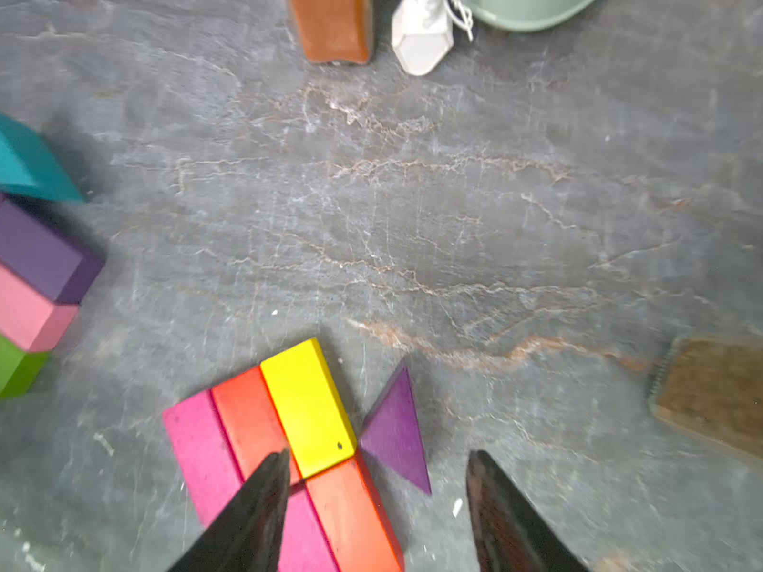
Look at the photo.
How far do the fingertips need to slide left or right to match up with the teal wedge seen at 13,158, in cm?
I'd say 19.7cm to the left.
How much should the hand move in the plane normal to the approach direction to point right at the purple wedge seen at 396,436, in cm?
Go 0.8cm to the right and 4.1cm down.
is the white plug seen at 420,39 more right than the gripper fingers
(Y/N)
Y.
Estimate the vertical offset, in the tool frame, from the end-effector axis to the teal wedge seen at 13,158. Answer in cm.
Go 6.8cm up.
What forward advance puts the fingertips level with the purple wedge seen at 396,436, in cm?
The purple wedge seen at 396,436 is 4.4cm ahead.
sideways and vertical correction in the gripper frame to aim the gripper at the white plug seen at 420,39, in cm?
Go 2.1cm to the right and 12.0cm up.
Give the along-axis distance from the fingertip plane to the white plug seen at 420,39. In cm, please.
The white plug seen at 420,39: 13.9cm.
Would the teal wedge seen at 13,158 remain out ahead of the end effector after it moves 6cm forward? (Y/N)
Y.
